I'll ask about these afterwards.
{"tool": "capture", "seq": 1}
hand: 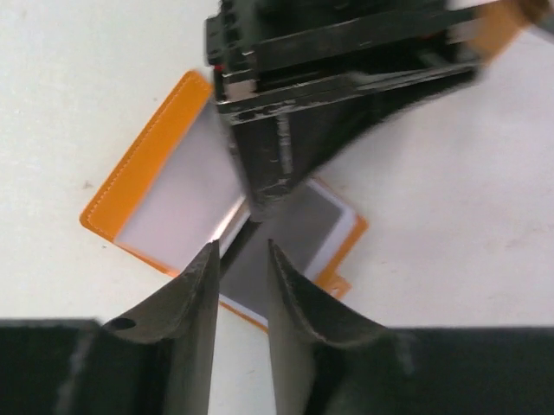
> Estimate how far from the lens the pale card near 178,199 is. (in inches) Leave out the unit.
8.3
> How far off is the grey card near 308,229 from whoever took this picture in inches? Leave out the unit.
9.7
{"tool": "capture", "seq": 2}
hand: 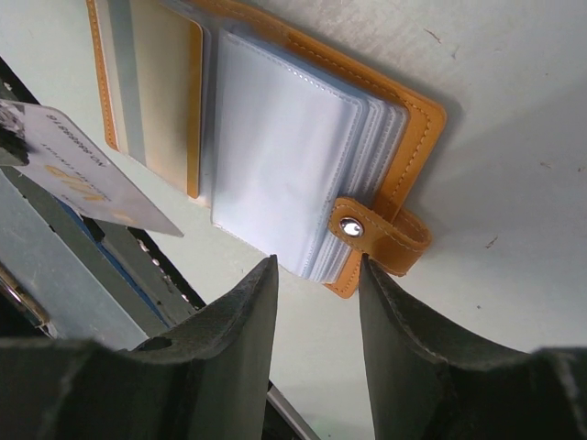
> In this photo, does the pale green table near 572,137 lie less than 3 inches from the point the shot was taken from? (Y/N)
N
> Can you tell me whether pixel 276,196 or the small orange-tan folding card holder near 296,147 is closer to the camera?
small orange-tan folding card holder near 296,147
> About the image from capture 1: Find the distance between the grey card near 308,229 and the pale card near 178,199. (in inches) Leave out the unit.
3.4
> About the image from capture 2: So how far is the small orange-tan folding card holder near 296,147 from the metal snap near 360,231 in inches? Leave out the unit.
1.5
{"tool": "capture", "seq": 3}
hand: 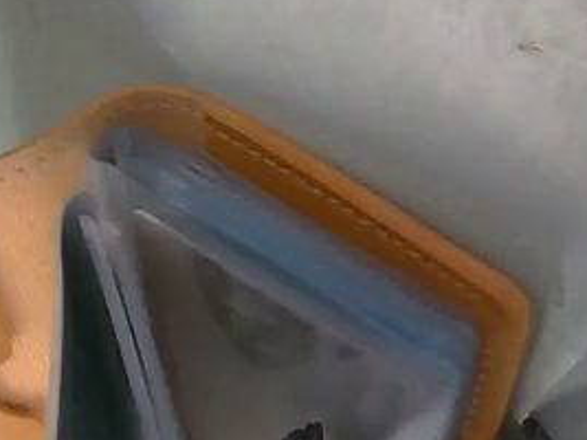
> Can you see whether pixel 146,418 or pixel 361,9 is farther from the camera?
pixel 146,418
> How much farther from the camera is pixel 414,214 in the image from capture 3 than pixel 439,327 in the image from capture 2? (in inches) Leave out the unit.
2.0
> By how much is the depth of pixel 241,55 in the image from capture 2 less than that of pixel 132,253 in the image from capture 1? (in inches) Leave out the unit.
3.1
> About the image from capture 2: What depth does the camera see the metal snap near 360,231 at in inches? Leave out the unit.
5.6
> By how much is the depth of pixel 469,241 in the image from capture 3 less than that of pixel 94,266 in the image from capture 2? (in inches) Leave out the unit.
9.1
